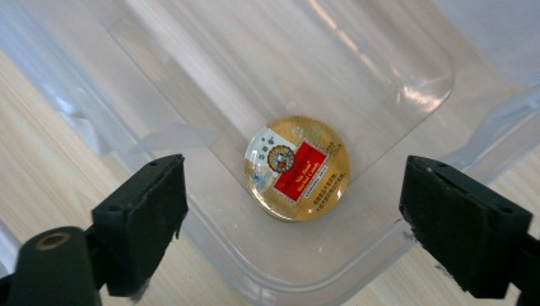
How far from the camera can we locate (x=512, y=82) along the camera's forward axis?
197mm

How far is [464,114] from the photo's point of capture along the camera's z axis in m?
0.199

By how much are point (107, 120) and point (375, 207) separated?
21.5 cm

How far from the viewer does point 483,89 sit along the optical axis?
19.8 cm

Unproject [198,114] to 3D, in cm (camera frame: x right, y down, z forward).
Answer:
(-5.4, -2.9, 21.1)

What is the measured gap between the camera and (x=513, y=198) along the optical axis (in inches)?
7.82

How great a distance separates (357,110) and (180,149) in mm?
137

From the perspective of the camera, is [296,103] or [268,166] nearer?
[268,166]

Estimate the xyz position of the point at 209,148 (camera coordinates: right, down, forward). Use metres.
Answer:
(-0.046, -0.003, 0.211)

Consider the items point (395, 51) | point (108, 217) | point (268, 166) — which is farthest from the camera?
point (395, 51)

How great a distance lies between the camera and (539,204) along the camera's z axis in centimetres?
19.8

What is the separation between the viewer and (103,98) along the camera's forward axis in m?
0.215

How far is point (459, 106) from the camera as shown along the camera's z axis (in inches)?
7.85

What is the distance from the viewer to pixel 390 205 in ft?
0.669

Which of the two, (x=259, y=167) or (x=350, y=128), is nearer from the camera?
(x=259, y=167)

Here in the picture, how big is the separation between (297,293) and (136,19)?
0.799ft

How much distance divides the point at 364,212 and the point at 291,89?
0.106 m
